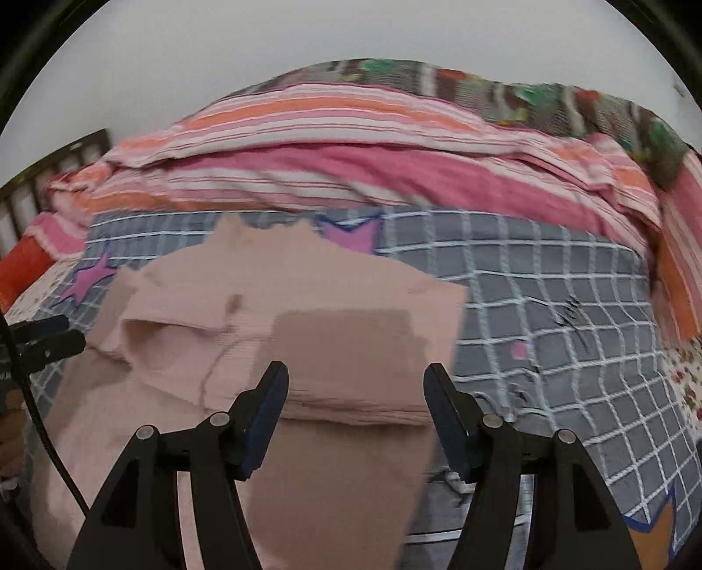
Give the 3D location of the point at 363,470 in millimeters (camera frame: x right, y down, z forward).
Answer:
(4, 97, 131)

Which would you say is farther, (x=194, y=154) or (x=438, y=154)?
(x=194, y=154)

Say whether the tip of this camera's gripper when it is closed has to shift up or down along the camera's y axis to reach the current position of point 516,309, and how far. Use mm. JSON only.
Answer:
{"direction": "up", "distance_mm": 27}

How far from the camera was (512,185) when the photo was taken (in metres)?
0.26

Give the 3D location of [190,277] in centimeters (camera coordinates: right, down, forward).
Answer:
(-19.0, -2.5, 26.8)

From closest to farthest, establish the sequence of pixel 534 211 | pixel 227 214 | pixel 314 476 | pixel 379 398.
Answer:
1. pixel 314 476
2. pixel 379 398
3. pixel 534 211
4. pixel 227 214

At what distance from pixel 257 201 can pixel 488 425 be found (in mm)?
360

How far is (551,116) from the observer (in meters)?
0.28

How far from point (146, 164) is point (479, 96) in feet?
1.94

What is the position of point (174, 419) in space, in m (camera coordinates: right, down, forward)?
(-0.130, 0.086, 0.149)

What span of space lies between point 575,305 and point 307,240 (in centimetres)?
31.3

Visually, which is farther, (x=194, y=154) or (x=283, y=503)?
(x=194, y=154)

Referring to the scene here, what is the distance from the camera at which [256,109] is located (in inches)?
11.87

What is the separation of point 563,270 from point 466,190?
149mm

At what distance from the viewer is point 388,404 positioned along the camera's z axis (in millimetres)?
153

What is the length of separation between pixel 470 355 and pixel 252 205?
0.32 m

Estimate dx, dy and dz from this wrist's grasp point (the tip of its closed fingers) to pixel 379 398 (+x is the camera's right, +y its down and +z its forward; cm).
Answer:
(1.3, 2.4, 2.7)

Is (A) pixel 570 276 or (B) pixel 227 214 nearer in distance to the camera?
(A) pixel 570 276

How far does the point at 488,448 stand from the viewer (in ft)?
0.21

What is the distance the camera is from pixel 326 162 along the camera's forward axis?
295 millimetres

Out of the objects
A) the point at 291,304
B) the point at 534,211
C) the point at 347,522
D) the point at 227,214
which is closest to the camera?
the point at 347,522

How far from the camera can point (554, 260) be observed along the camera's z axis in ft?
0.81

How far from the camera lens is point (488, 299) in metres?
0.24

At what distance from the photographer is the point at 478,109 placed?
12.81 inches

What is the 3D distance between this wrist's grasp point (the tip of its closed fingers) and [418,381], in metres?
0.06

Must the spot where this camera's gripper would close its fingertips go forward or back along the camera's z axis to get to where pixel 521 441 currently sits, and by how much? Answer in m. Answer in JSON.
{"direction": "back", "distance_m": 0.067}
